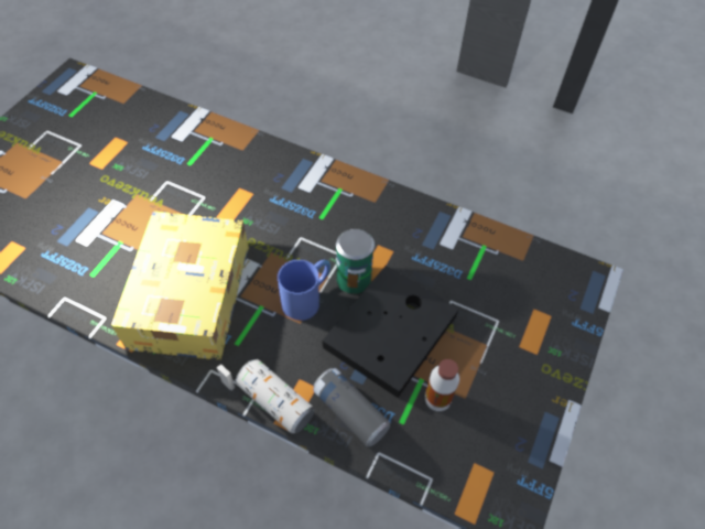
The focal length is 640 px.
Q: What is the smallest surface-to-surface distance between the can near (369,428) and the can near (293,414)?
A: About 0.021 m
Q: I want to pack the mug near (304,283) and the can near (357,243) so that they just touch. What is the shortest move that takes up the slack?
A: About 0.011 m
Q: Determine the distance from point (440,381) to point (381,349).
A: About 0.140 m
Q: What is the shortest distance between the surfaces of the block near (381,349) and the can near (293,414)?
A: About 0.100 m
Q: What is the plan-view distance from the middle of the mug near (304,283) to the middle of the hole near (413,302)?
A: About 0.206 m
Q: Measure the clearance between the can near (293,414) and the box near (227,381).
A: About 0.006 m
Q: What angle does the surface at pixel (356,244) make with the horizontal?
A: About 0°
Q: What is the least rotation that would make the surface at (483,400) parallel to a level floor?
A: About 0°
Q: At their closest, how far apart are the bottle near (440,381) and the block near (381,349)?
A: About 0.033 m
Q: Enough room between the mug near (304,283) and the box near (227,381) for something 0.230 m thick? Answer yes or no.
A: No
